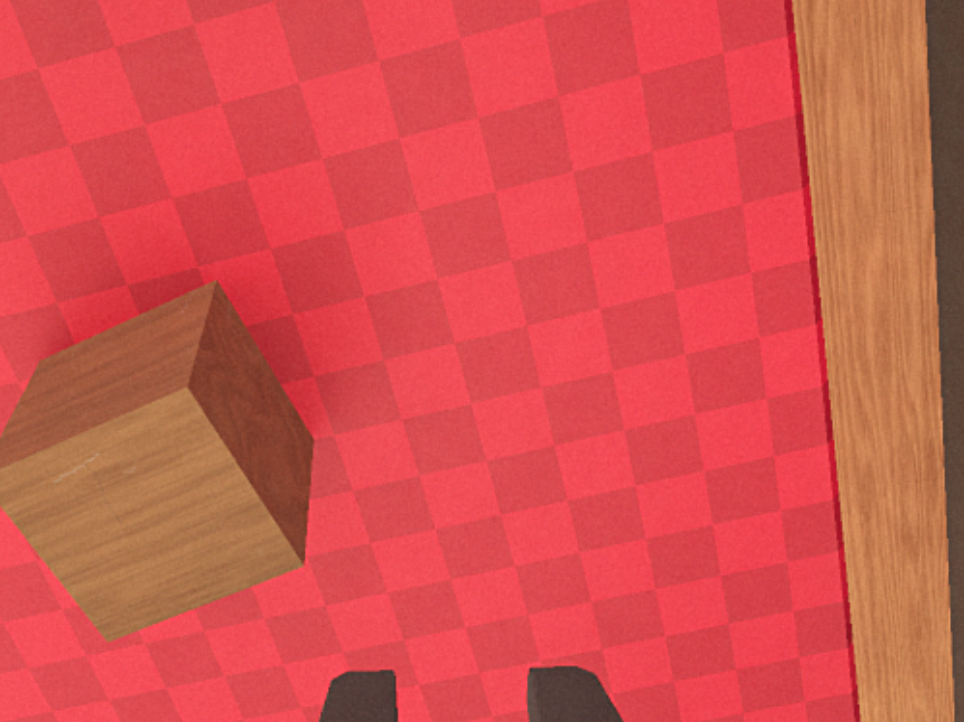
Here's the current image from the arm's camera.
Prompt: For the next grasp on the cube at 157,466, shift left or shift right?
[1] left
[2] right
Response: 1

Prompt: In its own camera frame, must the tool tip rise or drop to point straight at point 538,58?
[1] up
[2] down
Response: 1

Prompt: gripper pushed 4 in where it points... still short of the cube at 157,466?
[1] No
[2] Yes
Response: 1

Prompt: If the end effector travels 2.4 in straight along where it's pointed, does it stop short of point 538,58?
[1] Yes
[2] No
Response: 1

